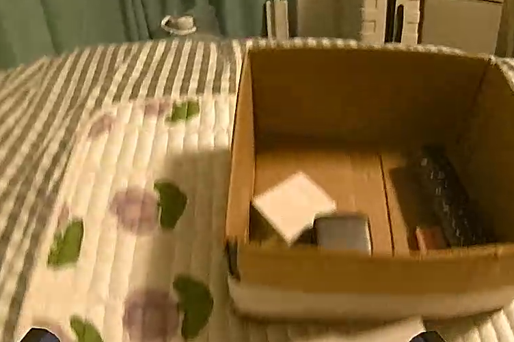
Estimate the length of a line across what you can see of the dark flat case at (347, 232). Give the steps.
True span ≈ 4.1 cm
Endpoints: (313, 229), (370, 234)
Span in pixels = √((370 − 313)² + (234 − 229)²) = 57 px
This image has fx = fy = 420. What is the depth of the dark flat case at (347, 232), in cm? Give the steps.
Depth = focal length × true span / span in pixels = 420 × 4.1 / 57 = 30.2 cm
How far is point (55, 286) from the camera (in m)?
0.282
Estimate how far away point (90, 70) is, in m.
0.503
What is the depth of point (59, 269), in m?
0.294
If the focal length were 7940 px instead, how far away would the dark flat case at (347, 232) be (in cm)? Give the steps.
Depth = focal length × true span / span in pixels = 7940 × 4.1 / 57 = 571.1 cm
